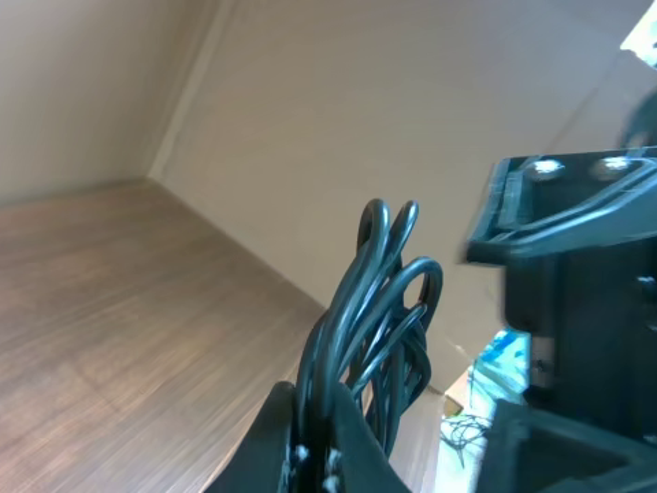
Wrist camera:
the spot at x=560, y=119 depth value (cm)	72
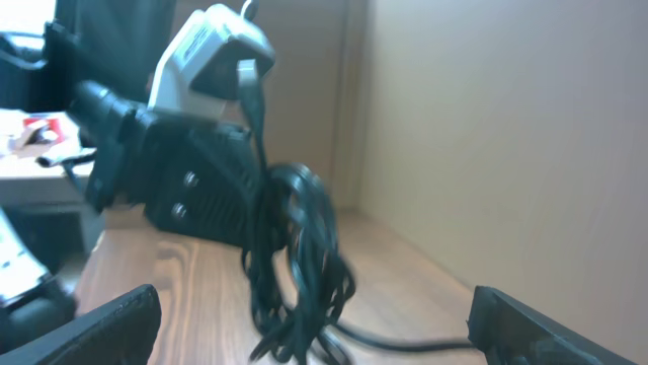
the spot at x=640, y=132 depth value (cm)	45
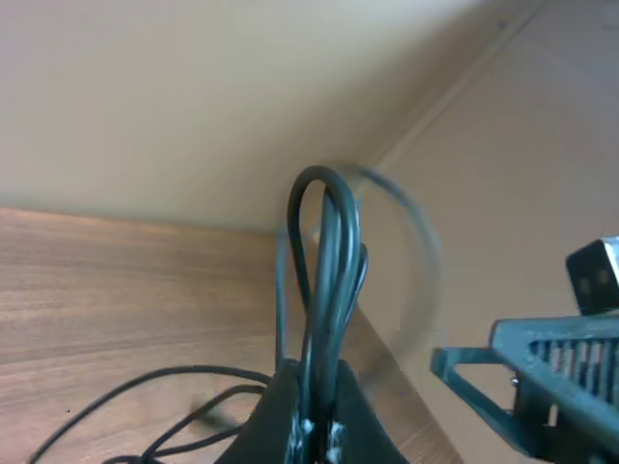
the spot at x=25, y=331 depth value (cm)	47
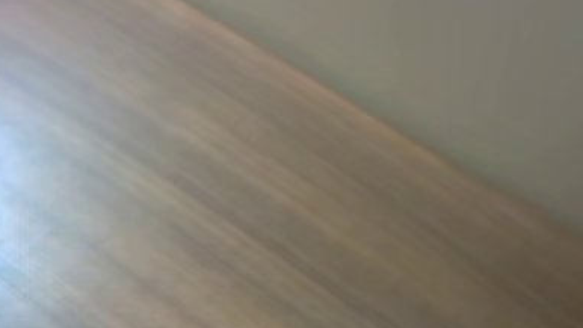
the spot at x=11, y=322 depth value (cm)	38
